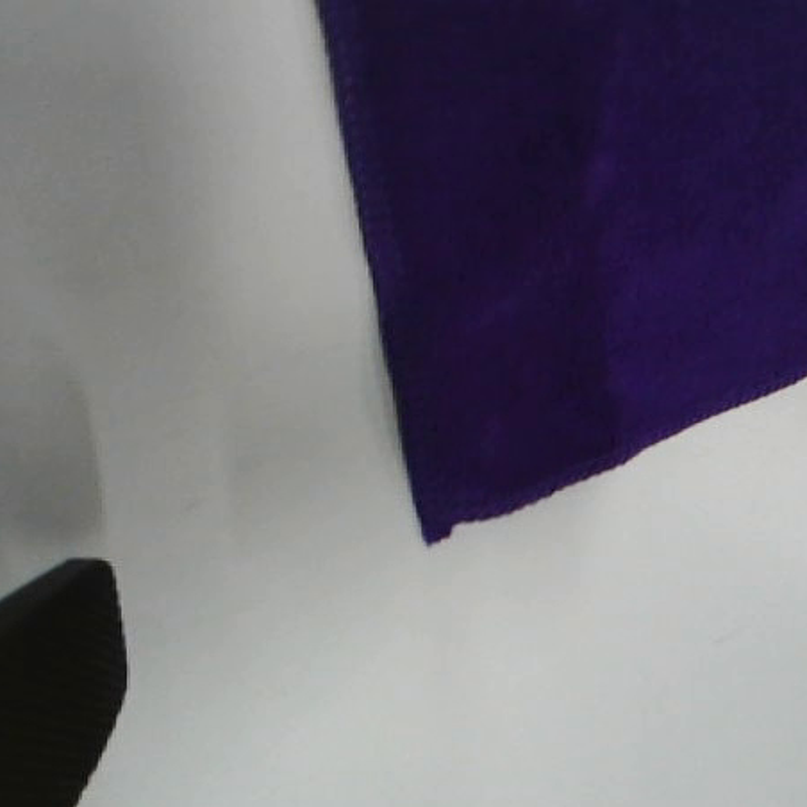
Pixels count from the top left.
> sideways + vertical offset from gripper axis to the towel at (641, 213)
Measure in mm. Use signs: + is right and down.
(+35, -42)
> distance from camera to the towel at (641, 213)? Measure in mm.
179
